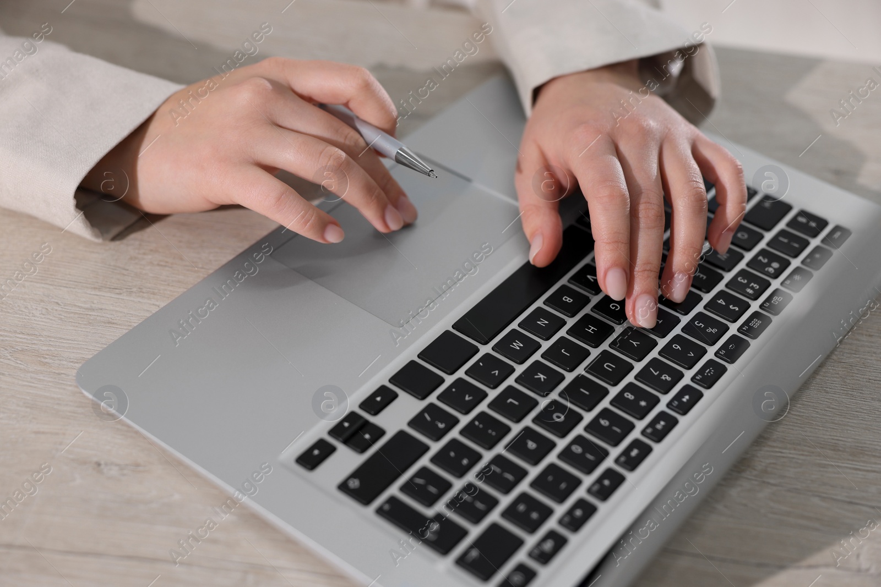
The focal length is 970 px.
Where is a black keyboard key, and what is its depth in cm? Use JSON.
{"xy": [522, 290], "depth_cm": 44.1}
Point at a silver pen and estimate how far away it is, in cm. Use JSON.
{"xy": [381, 140], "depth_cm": 48.7}
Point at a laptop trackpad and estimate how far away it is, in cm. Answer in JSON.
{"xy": [409, 248], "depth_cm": 46.8}
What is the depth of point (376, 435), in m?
0.384
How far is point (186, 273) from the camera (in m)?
0.471
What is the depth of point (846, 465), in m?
0.408
